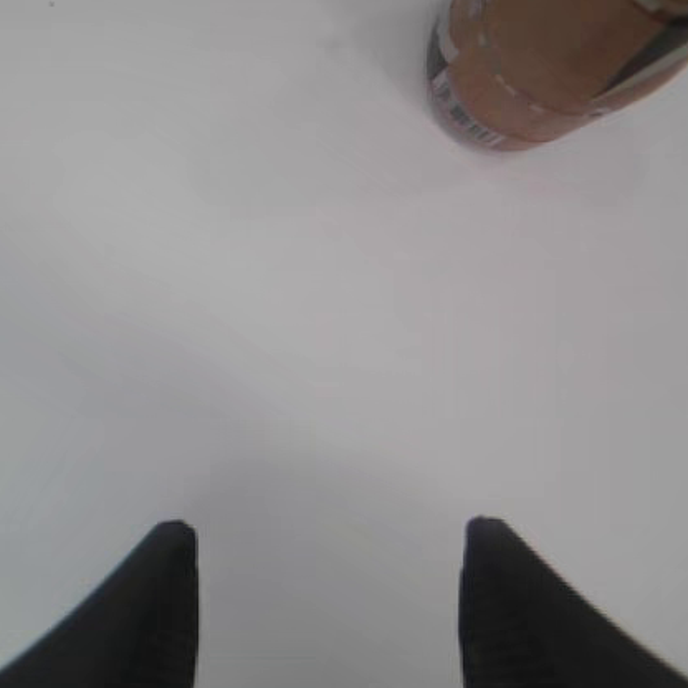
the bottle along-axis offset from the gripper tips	12cm
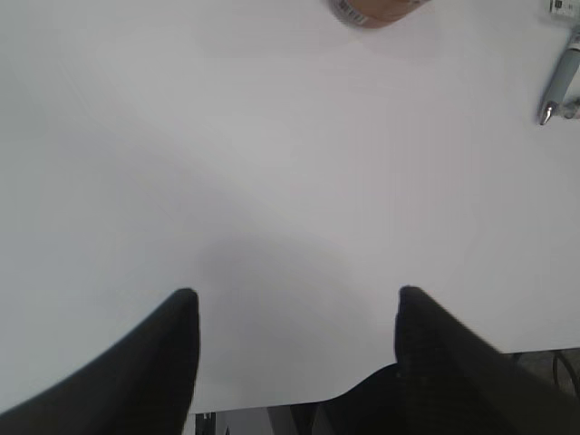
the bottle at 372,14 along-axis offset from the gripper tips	17cm
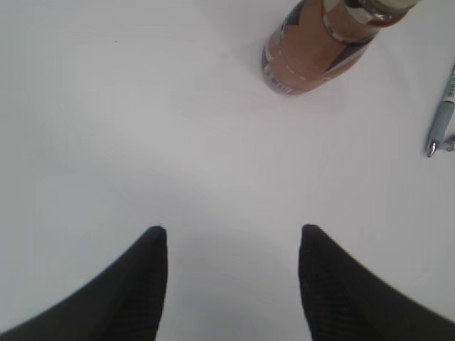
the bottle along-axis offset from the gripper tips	12cm
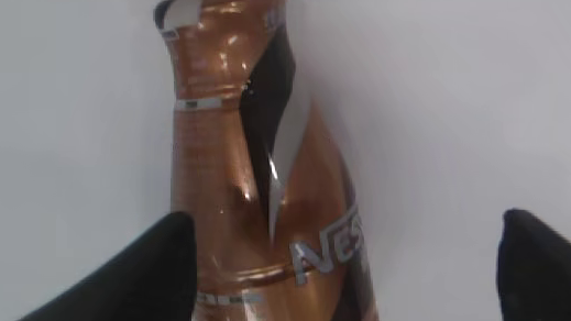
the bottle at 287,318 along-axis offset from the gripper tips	2cm
